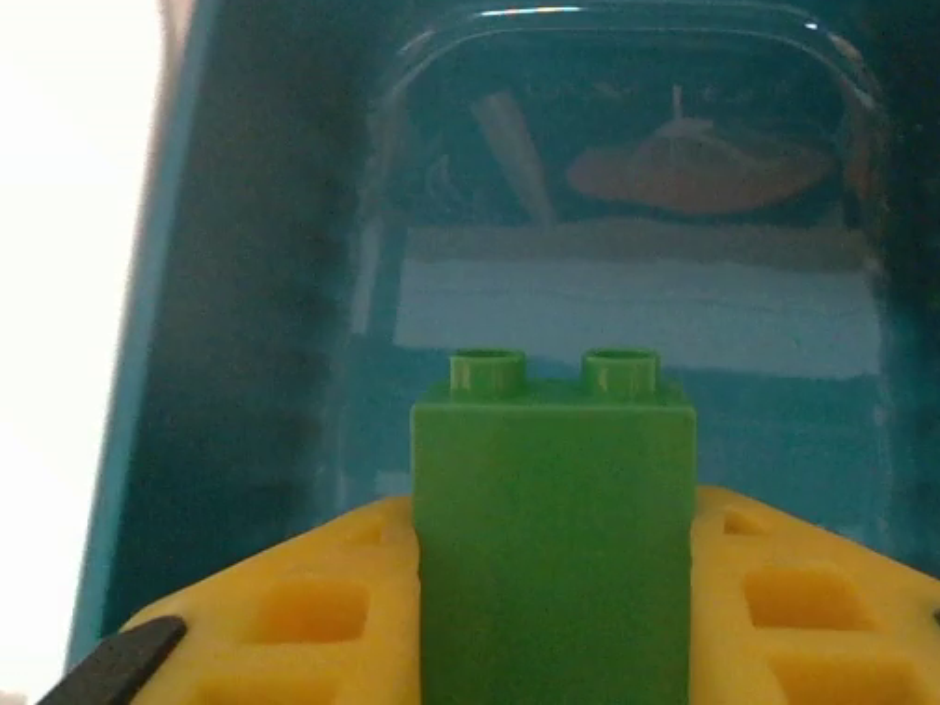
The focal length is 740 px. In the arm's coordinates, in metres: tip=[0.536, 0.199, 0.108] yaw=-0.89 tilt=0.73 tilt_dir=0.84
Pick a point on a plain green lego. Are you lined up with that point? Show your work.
Plain green lego: pixel (553, 540)
Spot straight below the gripper: (549, 537)
Error right in the image ~ 0.003 m
Error up in the image ~ 0.002 m
Image right, in the arm's axes = (cos(yaw), sin(yaw)) = (cos(-0.89), sin(-0.89)) = (0.629, -0.777)
Image up, in the arm's axes = (-sin(yaw), cos(yaw)) = (0.777, 0.629)
Move = error right * image right + error up * image up = 0.003 * (0.629, -0.777) + 0.002 * (0.777, 0.629) = (0.003, -0.001) m
New position = tip + move = (0.536, 0.199) + (0.003, -0.001) = (0.539, 0.198) m
Distance to move = sqrt(0.003**2 + (-0.001)**2) = 0.003 m
Lined up (within 0.02 m)? 0.003 < 0.02, so yes
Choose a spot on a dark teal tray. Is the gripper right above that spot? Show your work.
Dark teal tray: pixel (220, 279)
Spot straight below the gripper: (549, 537)
Error right in the image ~ -0.072 m
Error up in the image ~ 0.046 m
Image right, in the arm's axes = (cos(yaw), sin(yaw)) = (cos(-0.89), sin(-0.89)) = (0.629, -0.777)
Image up, in the arm's axes = (-sin(yaw), cos(yaw)) = (0.777, 0.629)
Move = error right * image right + error up * image up = -0.072 * (0.629, -0.777) + 0.046 * (0.777, 0.629) = (-0.010, 0.085) m
New position = tip + move = (0.536, 0.199) + (-0.010, 0.085) = (0.526, 0.284) m
Distance to move = sqrt((-0.010)**2 + 0.085**2) = 0.086 m
Lined up (within 0.02 m)? 0.086 >= 0.02, so no
